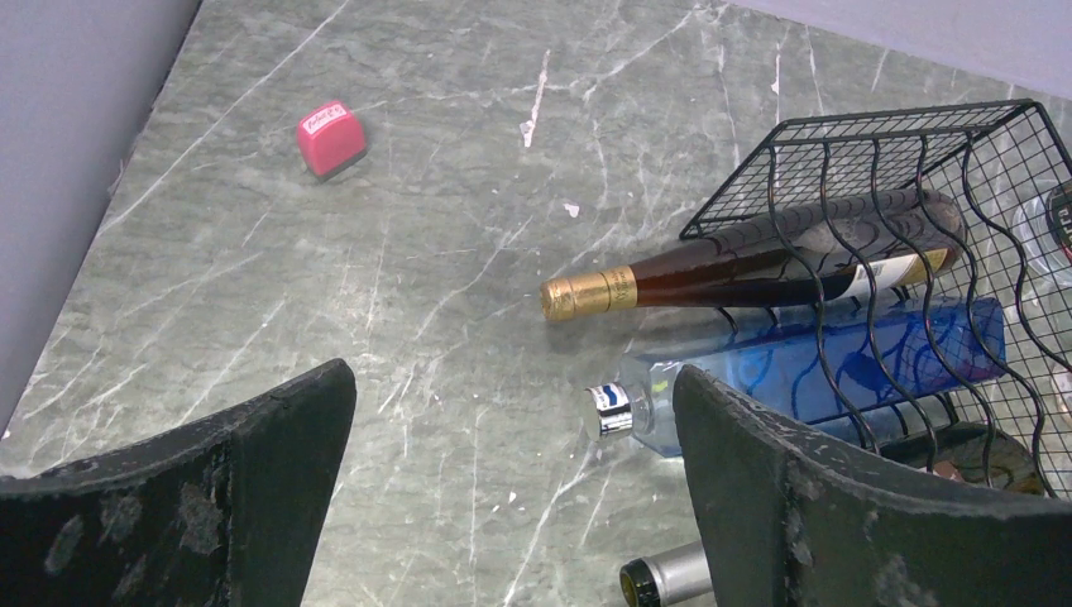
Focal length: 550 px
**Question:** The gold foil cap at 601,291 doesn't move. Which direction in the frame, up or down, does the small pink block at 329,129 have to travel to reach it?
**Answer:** down

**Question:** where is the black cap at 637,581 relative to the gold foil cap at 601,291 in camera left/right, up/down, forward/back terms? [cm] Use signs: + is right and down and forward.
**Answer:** [1.3, 16.2, -6.3]

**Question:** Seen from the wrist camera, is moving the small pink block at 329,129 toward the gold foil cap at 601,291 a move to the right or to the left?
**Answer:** right

